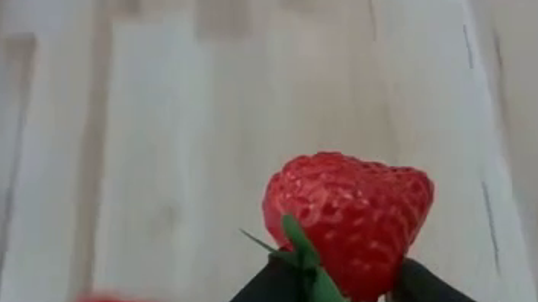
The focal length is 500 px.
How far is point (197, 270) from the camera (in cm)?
20.2
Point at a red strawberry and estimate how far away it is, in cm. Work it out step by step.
Pixel: (358, 202)
Opposite edges: (269, 180), (408, 247)
Apparent size = sqrt((408 - 269)^2 + (247 - 180)^2) = 154 px
Physical size: about 2.9 cm
Distance from the camera = focal length * physical size / apparent size = 500 * 2.9 / 154 = 9.4 cm
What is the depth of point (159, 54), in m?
0.243
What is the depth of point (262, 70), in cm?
23.1
